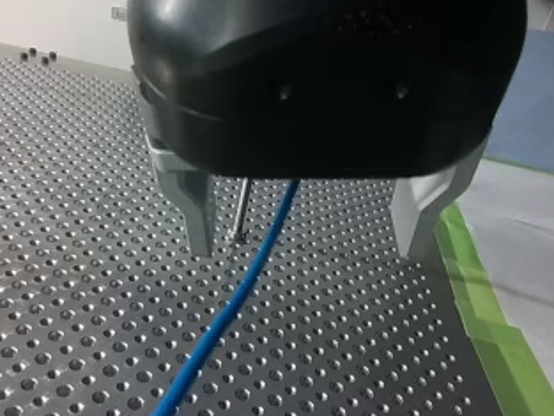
Give me the range from the camera to the spot at (107, 78). Use centimeters. Answer: 76.1 cm
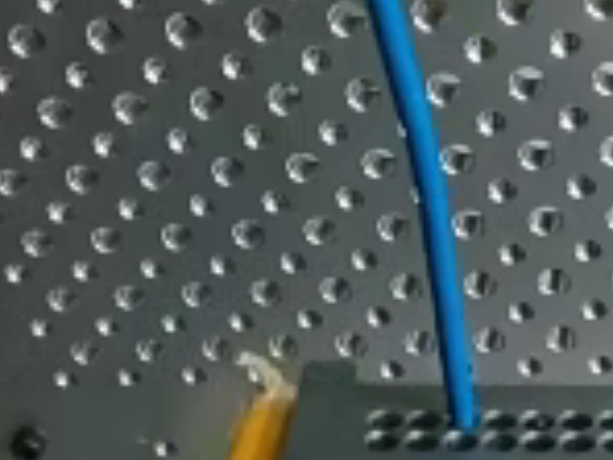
Give me the range from the camera to the spot at (503, 18). Use centimeters. Answer: 28.4 cm
